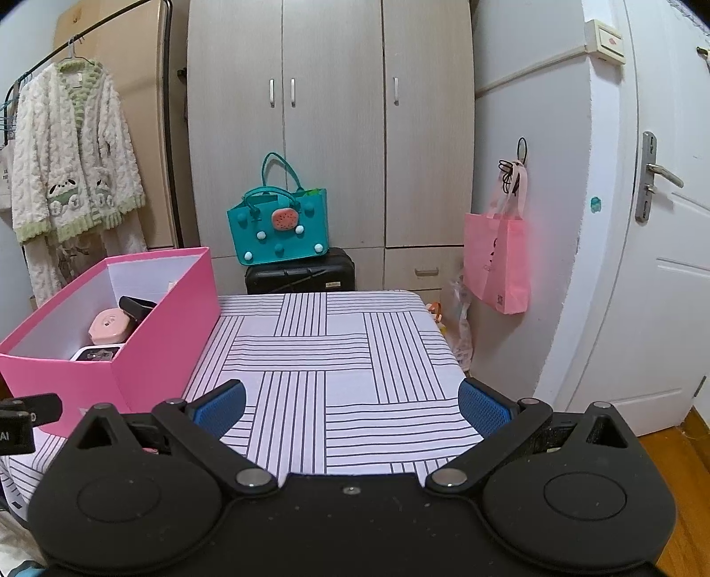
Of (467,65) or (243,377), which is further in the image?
(467,65)

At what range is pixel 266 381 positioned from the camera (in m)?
0.364

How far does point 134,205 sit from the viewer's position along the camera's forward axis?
1.018 metres

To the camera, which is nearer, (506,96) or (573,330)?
(573,330)

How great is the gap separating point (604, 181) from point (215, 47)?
126.4cm

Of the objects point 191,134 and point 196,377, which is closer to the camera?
point 196,377

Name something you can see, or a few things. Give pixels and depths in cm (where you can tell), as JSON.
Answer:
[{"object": "white door", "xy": [666, 288]}, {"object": "black suitcase", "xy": [301, 275], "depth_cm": 103.6}, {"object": "pink box", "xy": [164, 338], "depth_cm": 30.0}, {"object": "teal handbag", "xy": [279, 229], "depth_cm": 98.4}, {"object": "pink bag", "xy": [498, 258], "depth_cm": 88.0}, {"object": "bare table", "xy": [336, 354], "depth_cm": 41.3}]

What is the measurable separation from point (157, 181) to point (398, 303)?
3.866 feet

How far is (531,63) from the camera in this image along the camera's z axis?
63.8 cm

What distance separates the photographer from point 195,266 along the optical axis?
1.279ft

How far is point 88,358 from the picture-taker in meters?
0.339

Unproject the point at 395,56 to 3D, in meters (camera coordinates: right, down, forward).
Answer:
(0.160, -0.900, 0.923)

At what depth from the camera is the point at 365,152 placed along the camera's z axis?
108.7cm

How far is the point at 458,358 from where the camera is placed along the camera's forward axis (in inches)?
51.88

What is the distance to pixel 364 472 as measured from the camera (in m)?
0.259

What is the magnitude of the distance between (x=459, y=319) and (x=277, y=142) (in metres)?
0.952

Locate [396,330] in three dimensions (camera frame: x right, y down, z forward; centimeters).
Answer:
(6.6, 3.2, 46.7)

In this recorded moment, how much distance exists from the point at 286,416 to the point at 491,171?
111.0cm
